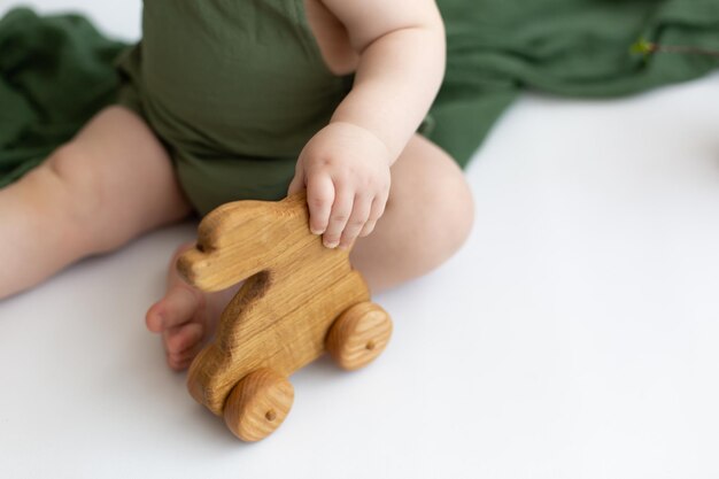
### What's the camera's distance to the wooden toy at (x=273, y=310) in cm? Number only.
90.9

